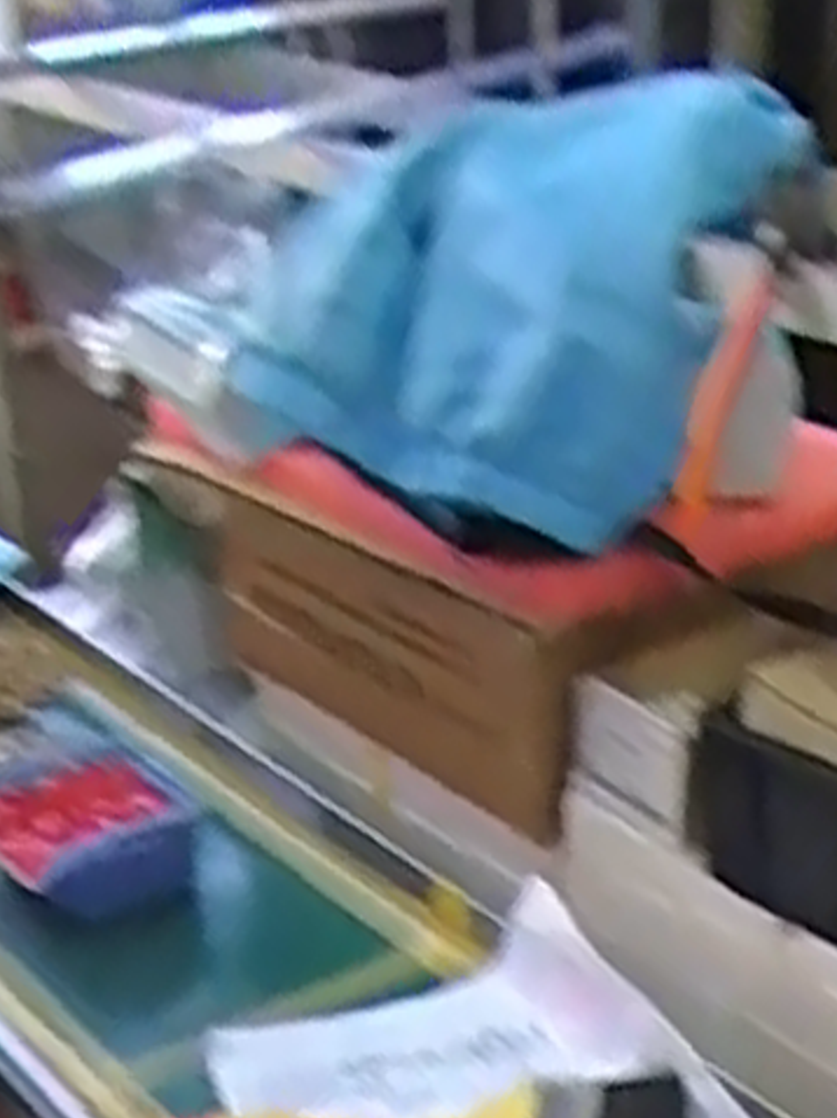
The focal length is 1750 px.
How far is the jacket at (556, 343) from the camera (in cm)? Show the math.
Edge pixels: (746, 73), (537, 537)
True size ≈ 22.1 cm
Size in the image = √((746 − 537)² + (537 − 73)²) = 509 px
Distance = focal length × true size ÷ size in the image = 1750 × 22.1 ÷ 509 = 76.0 cm
